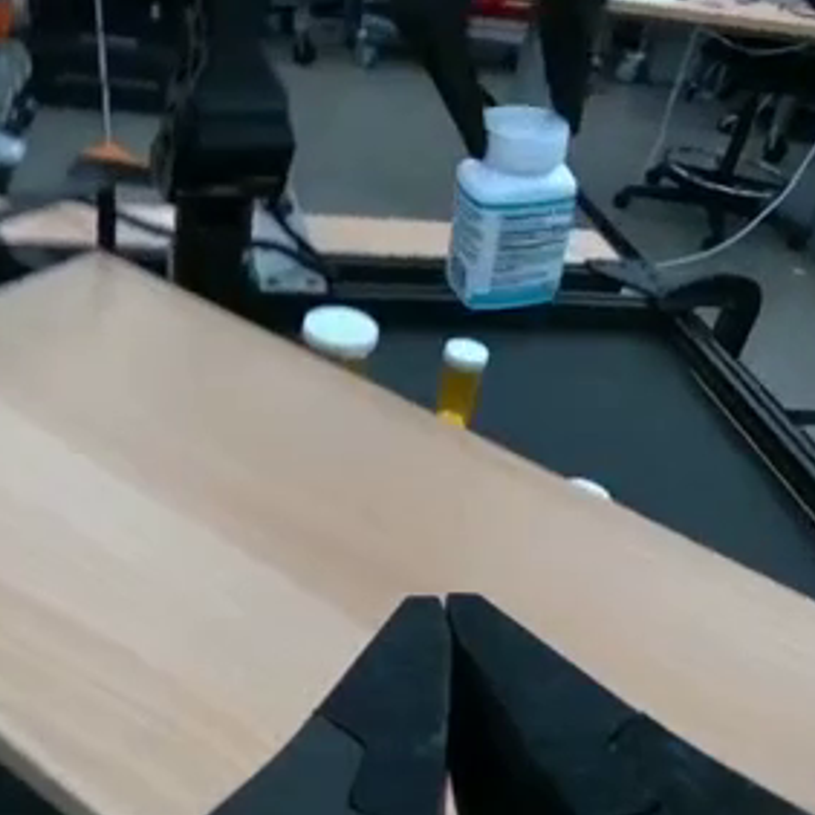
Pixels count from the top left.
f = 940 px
Operator: Would the claim 'the white cap @ column 339, row 330 sits to the left of the white bottle @ column 512, row 206 from the camera's view' be a mistake?
A: yes
B: no
Robot: B
Operator: In image coordinates where x increases rightward, what sign, negative or positive, does the horizontal displacement from the white cap @ column 339, row 330 to the white bottle @ column 512, row 206 have?
A: positive
B: negative
Robot: A
